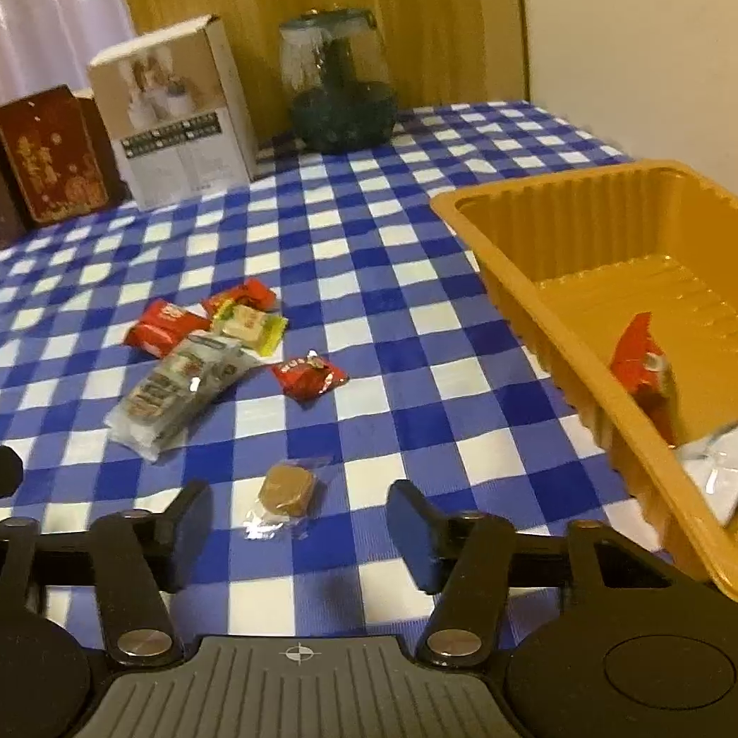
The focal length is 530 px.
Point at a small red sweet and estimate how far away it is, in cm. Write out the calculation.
Position in the image: (309, 376)
Edge pixels: (300, 357), (321, 396)
Span in pixels = √((321 − 300)² + (396 − 357)²) = 44 px
Actual span ≈ 2.4 cm
Depth = focal length × actual span ÷ span in pixels = 530 × 2.4 ÷ 44 = 28.9 cm
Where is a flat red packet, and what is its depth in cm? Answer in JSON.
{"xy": [163, 328], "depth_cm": 33.2}
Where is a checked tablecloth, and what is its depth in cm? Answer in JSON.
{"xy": [371, 271], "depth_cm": 37.2}
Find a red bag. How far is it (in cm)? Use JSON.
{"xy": [639, 363], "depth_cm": 17.7}
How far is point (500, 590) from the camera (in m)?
0.07
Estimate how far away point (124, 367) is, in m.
0.35
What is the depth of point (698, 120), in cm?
32.8
